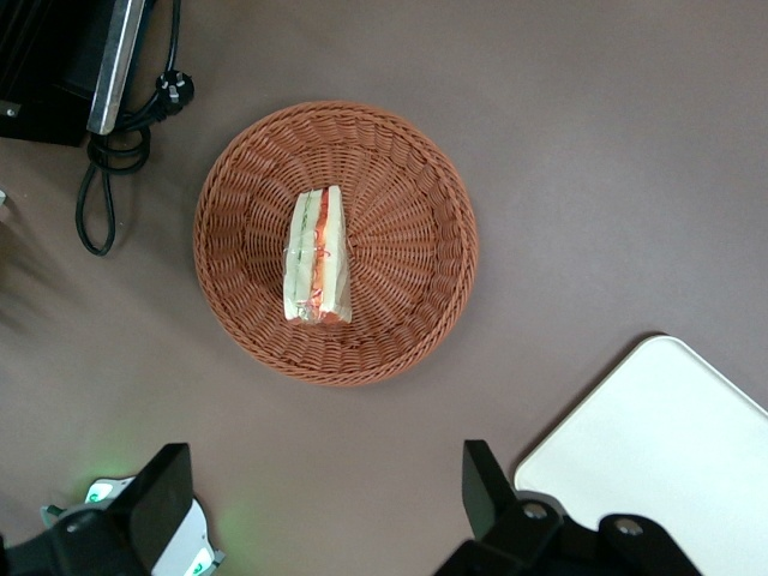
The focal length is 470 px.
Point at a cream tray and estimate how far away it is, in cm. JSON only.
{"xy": [669, 427], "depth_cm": 55.0}
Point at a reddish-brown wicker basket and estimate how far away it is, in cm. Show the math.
Pixel: (402, 240)
Edges: (336, 101), (336, 385)
Size in pixels = 385 − 101 = 284 px
Actual size ≈ 29.1 cm
Distance from the camera = focal length × actual size / size in pixels = 470 × 29.1 / 284 = 48.2 cm
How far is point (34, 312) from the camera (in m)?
0.576
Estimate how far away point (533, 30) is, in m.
0.470
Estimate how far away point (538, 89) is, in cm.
48.2
